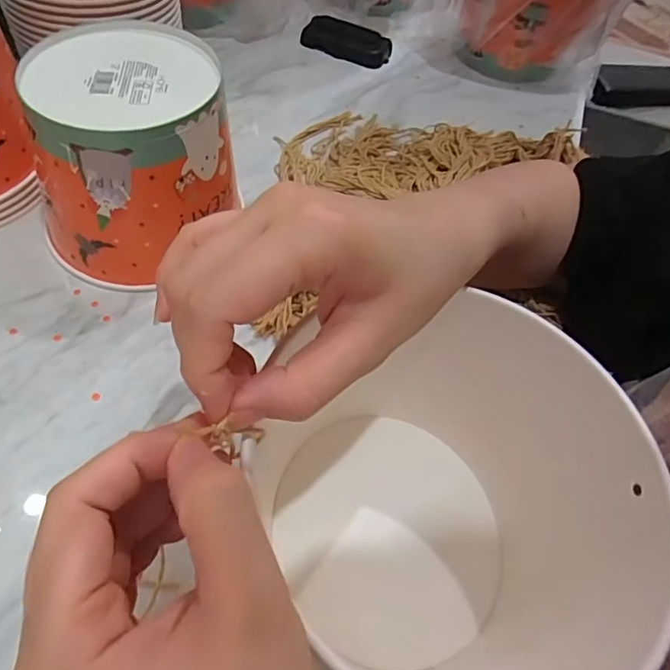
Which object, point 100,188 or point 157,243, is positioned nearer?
point 100,188

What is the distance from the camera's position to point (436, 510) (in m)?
0.334

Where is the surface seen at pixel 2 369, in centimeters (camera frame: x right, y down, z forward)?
(-22.2, 2.2, 34.2)

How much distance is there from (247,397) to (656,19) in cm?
143.8

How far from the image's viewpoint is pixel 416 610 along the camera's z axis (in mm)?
310

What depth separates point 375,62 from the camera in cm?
59.3

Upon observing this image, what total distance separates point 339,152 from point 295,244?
35.8cm

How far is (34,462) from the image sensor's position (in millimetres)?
319

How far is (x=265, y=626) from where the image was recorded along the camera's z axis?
15.6cm

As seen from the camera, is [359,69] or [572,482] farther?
[359,69]

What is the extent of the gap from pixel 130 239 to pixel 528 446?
11.03 inches

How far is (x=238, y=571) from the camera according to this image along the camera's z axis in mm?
155

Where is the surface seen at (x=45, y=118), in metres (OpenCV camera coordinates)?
(-0.171, -0.128, 0.285)

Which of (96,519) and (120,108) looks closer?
(96,519)

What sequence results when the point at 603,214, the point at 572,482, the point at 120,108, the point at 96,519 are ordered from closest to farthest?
the point at 96,519, the point at 572,482, the point at 120,108, the point at 603,214

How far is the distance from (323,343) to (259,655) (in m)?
0.094

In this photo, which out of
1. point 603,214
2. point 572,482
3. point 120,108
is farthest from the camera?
point 603,214

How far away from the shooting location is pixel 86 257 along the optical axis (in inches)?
14.61

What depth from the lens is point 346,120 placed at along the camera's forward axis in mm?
528

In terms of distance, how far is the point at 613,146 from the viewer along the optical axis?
757mm

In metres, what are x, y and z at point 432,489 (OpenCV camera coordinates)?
(0.055, 0.088, 0.339)

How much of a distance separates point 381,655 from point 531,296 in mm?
245

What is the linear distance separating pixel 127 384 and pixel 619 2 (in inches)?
23.19
